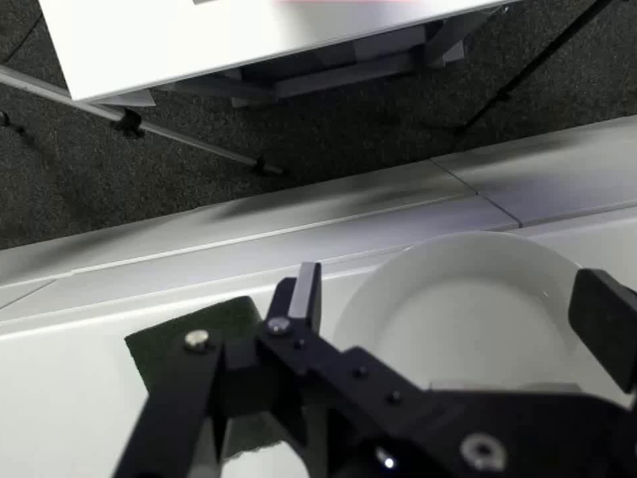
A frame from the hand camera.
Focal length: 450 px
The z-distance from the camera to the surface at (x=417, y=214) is 0.54 metres.
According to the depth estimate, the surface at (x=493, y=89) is 1.14 metres from the camera.
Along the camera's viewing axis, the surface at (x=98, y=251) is 0.87 metres out.
